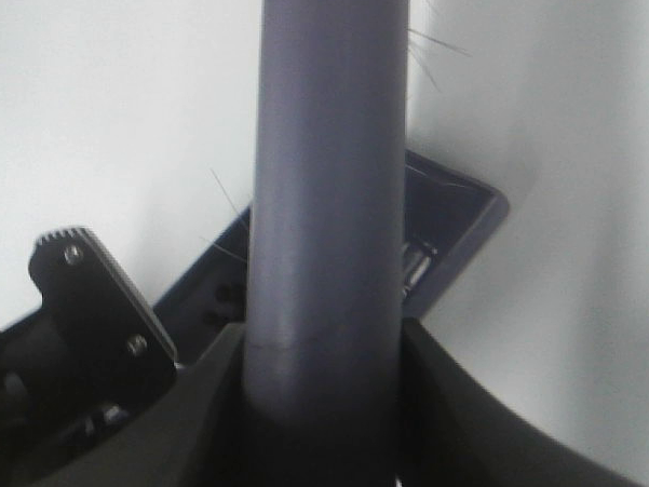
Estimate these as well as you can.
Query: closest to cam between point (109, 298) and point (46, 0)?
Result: point (109, 298)
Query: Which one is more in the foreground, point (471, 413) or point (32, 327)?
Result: point (471, 413)
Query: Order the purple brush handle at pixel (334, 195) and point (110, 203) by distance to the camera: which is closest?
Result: purple brush handle at pixel (334, 195)
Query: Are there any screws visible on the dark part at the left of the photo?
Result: Yes, there are.
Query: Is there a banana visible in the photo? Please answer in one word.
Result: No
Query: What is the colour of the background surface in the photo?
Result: White or light grey
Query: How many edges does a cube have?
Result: A cube has twelve edges.
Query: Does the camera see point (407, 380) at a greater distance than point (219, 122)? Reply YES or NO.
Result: NO.
